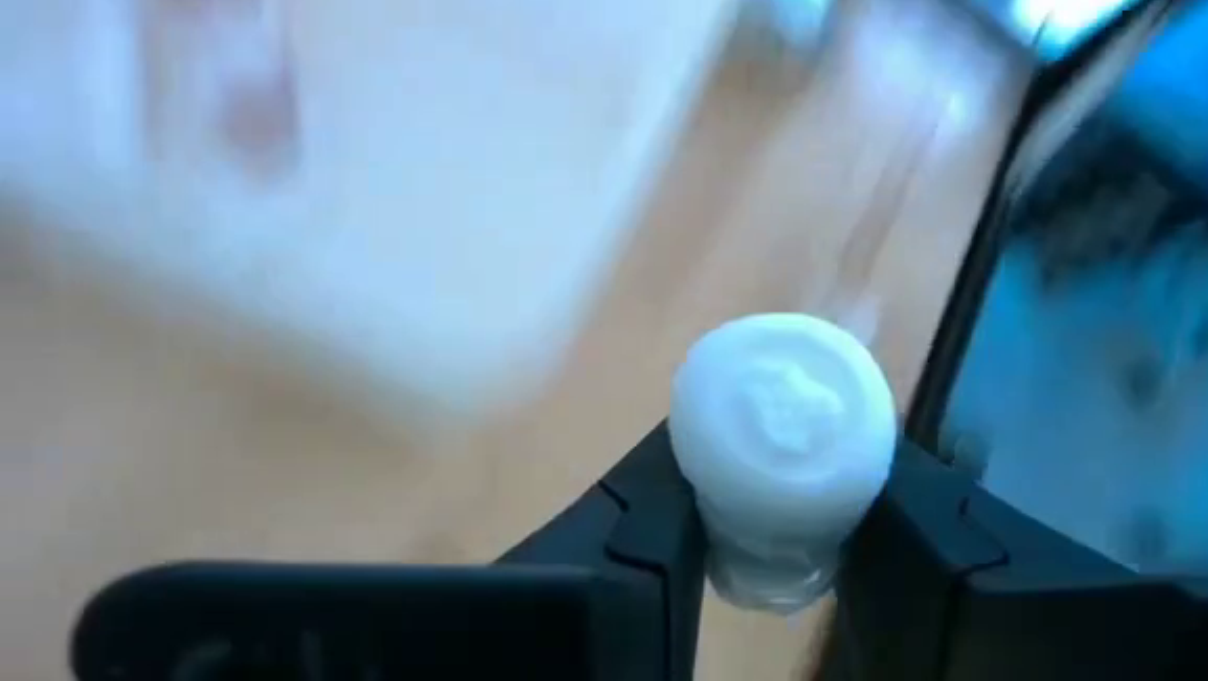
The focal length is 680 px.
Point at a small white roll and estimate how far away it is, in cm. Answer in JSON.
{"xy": [779, 413], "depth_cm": 7.3}
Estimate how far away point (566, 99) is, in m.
0.428
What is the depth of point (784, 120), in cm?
50.0
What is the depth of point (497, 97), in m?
0.410
